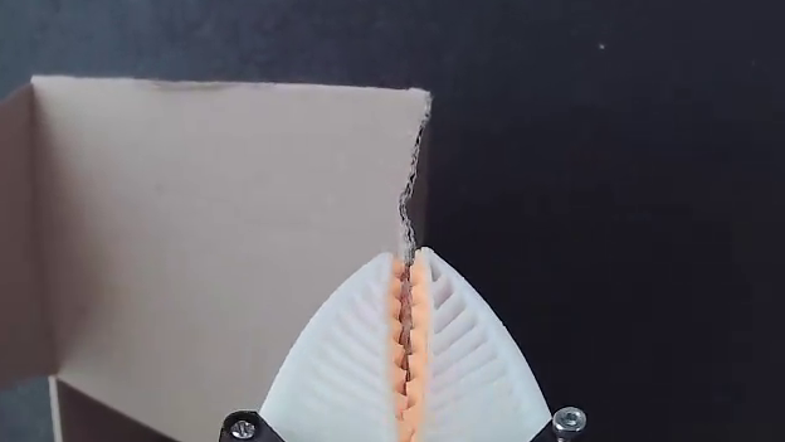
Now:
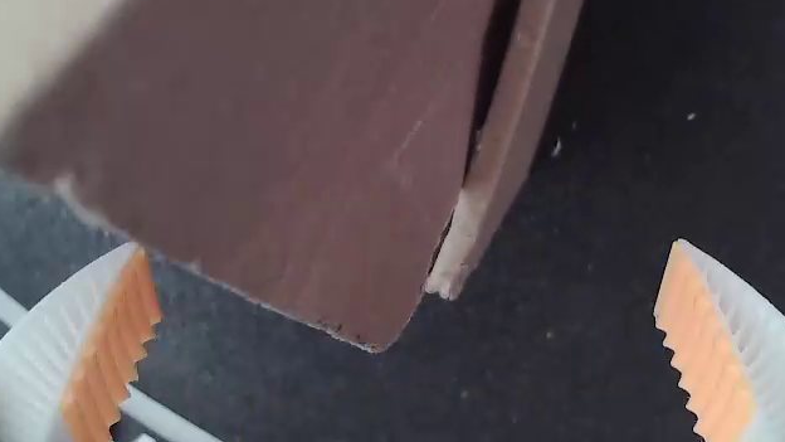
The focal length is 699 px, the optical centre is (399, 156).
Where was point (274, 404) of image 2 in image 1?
out of view
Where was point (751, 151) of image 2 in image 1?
out of view
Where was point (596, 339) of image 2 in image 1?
out of view
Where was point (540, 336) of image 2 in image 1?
out of view
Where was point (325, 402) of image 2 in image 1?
out of view
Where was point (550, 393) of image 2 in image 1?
out of view
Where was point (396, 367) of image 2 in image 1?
out of view
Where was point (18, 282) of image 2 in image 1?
out of view
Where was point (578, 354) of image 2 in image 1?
out of view
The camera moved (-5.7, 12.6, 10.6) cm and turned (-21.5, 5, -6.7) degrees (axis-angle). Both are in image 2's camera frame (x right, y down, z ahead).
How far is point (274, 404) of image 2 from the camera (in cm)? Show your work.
Same point in image 1: out of view, so can't triangulate
Estimated depth ≈ 28.7 cm
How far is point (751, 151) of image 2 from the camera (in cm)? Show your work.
Same point in image 1: out of view, so can't triangulate
Estimated depth ≈ 19.3 cm
